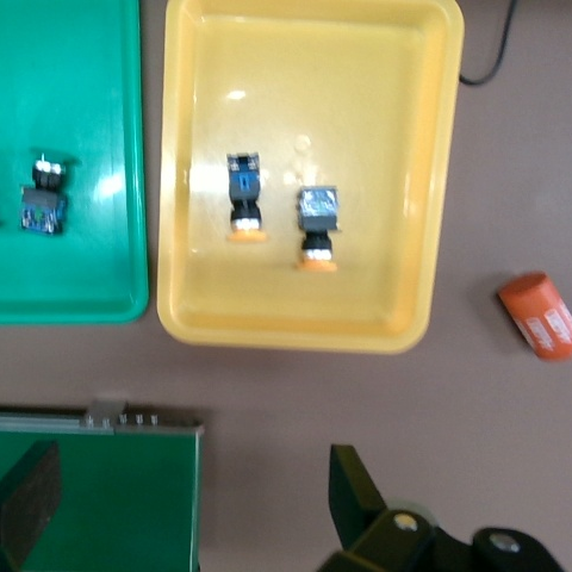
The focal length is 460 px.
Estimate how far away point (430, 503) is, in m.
0.51
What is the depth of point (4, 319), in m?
0.45
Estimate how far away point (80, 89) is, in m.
0.44
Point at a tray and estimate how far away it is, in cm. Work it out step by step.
Pixel: (334, 88)
Edge pixels: (162, 167), (444, 177)
Size in pixels = √((444 - 162)² + (177 - 167)²) = 282 px
Physical size ≈ 26.4 cm
Distance = focal length × physical size / size in pixels = 460 × 26.4 / 282 = 43.1 cm
